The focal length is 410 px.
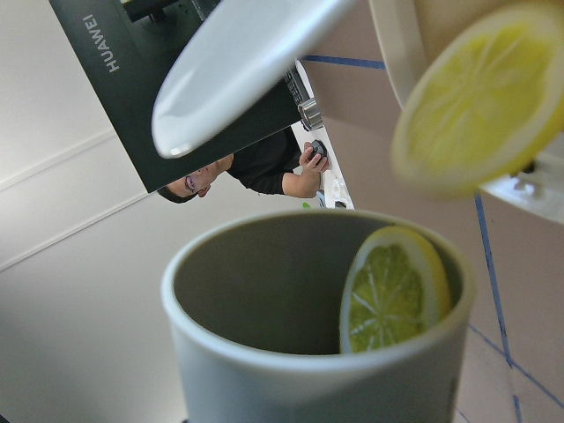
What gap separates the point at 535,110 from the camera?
0.154 metres

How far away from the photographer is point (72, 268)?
267.1cm

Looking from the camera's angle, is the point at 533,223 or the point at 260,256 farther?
the point at 533,223

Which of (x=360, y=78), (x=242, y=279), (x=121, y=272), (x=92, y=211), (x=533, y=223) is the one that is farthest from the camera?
(x=121, y=272)

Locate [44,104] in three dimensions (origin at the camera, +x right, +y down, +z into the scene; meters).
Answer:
(-1.372, -0.608, 2.337)

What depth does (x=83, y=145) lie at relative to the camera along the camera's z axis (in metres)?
2.460

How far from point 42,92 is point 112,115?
1.986m

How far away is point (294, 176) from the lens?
1.617 metres

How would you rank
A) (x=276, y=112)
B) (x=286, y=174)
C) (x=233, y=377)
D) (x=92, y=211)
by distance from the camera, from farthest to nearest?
(x=92, y=211)
(x=286, y=174)
(x=276, y=112)
(x=233, y=377)

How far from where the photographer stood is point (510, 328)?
1.635 feet

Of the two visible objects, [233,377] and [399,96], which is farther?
[399,96]

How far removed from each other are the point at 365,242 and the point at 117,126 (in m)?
0.686

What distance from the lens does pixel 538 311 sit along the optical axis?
0.423m

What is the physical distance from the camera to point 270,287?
0.484 feet

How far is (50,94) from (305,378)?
270.4 centimetres

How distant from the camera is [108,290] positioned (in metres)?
2.790

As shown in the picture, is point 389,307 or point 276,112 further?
point 276,112

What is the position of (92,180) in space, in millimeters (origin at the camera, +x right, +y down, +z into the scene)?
(-1190, -187, 2536)

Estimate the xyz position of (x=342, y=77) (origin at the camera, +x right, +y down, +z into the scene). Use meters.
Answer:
(0.087, -0.194, 0.597)

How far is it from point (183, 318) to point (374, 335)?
55 millimetres

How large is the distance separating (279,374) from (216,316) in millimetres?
55

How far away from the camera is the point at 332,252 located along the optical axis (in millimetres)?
148

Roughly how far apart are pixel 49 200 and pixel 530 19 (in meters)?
2.792
